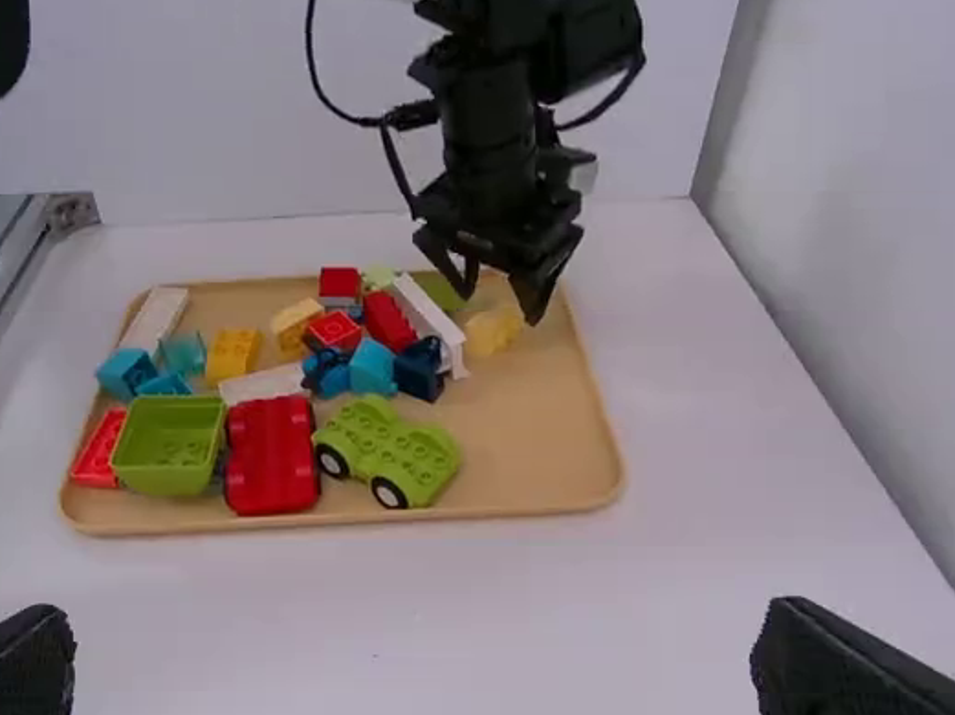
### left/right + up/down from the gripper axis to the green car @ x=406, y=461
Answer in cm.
left 0.8 and down 18.4

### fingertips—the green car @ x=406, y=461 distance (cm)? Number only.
38.1

